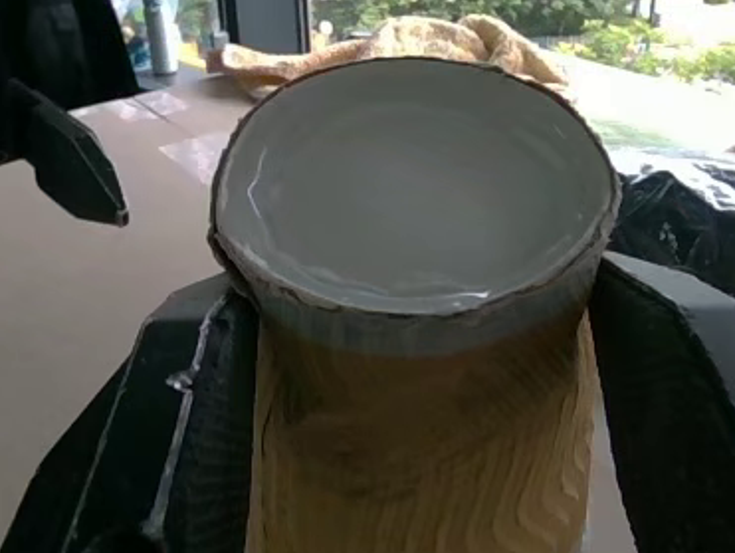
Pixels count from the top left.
Question: What is the range offset of pixel (718, 248) behind pixel (549, 312)?
Answer: About 26.7 centimetres further away.

Question: How far away from the viewer does pixel (516, 308) sit?
Answer: 8.7 centimetres.

Question: Need depth of pixel (395, 333) from the camera.
Answer: 8.6 centimetres or so.

Question: I'd like to know the distance between pixel (706, 405) and pixel (428, 64).
Answer: Around 6.2 centimetres, point to point.

Question: When you look at this picture and think about how far things are from the camera, which would you say is nearer, pixel (355, 179) or pixel (706, 405)?
Answer: Pixel (706, 405) is nearer the lens.

Question: I'm wondering how far pixel (549, 312) is from pixel (718, 248).
Answer: About 30.0 centimetres.

Question: camera to pixel (428, 64) distance pls
Answer: Pixel (428, 64) sits about 11.1 centimetres away.

